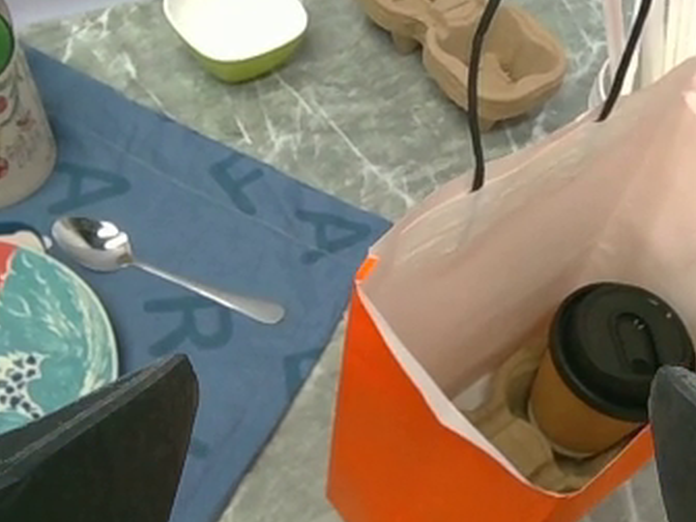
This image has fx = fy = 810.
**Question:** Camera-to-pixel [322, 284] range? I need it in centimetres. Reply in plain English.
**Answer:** From where the picture was taken, pixel [322, 284] is about 59.8 cm away.

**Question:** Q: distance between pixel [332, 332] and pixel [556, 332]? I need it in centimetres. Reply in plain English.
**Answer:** Between pixel [332, 332] and pixel [556, 332], the distance is 18.2 cm.

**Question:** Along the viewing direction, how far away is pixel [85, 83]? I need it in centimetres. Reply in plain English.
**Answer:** In camera coordinates, pixel [85, 83] has a depth of 69.2 cm.

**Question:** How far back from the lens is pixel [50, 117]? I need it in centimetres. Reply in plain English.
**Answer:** The depth of pixel [50, 117] is 67.0 cm.

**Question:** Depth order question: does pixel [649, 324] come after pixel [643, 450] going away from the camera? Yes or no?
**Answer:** yes

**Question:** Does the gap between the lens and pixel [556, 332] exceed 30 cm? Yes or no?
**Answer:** yes

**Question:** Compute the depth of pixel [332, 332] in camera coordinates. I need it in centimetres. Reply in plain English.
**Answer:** Along the camera's viewing axis, pixel [332, 332] is 57.8 cm out.

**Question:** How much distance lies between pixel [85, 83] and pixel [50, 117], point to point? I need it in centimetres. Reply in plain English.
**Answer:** Taking depth into account, pixel [85, 83] and pixel [50, 117] are 4.3 cm apart.

